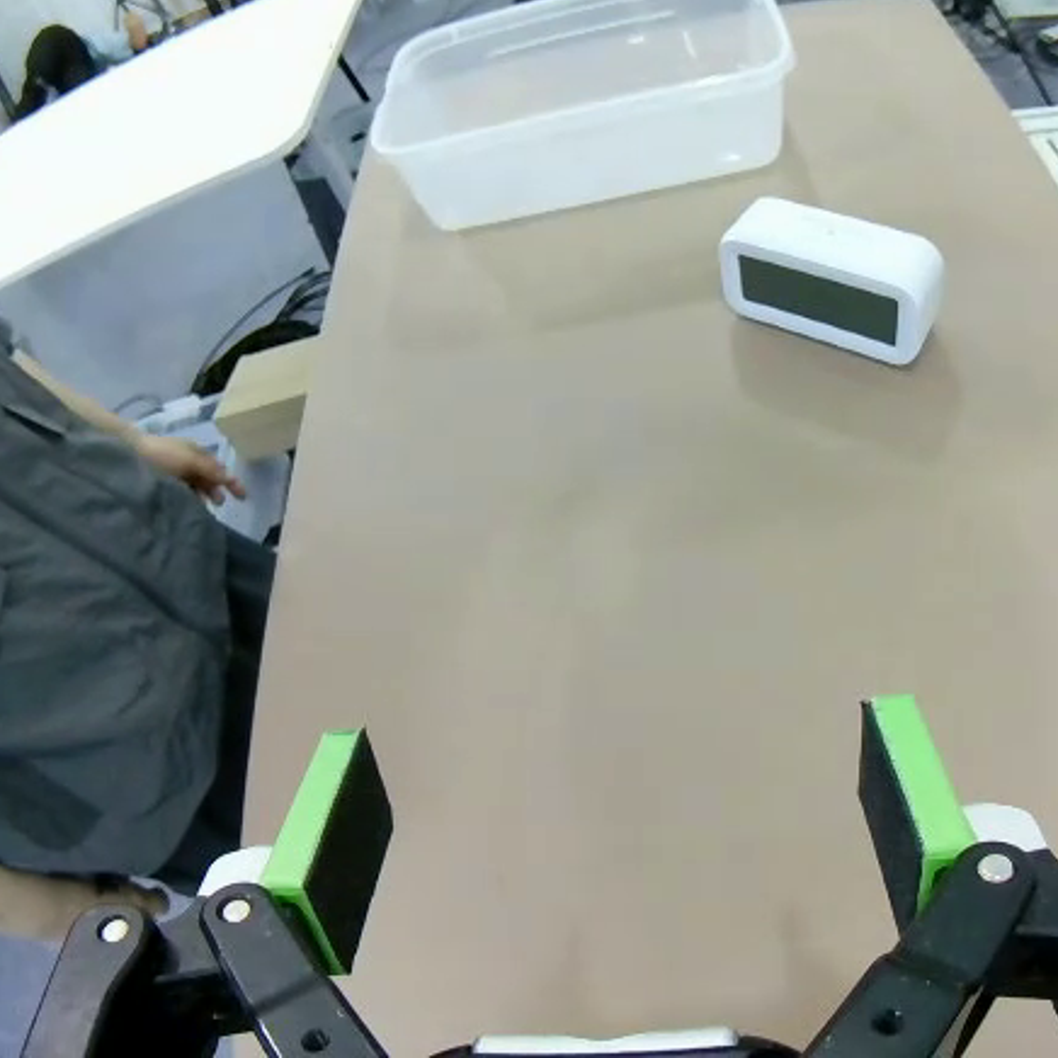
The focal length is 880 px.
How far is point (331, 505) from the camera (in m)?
0.58
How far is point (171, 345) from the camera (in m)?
2.30
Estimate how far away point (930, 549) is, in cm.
46.7
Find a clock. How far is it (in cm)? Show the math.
Position in the image: (850, 282)
Edge pixels: (721, 241), (938, 310)
Apparent size = √((938 − 721)² + (310 − 241)²) = 228 px
Actual size ≈ 14.2 cm
Depth = focal length × actual size ÷ apparent size = 880 × 14.2 ÷ 228 = 54.8 cm
